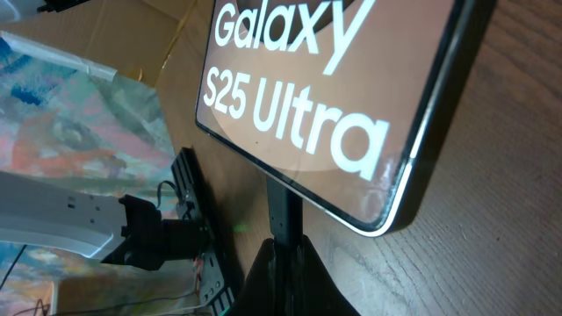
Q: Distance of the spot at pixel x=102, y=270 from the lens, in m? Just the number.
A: 1.363
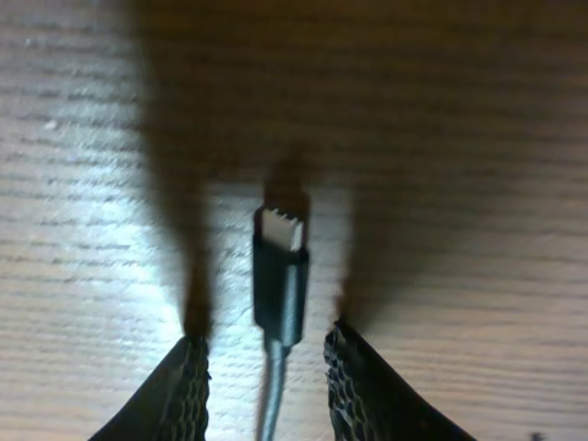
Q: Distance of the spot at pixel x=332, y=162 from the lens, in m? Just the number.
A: 0.068
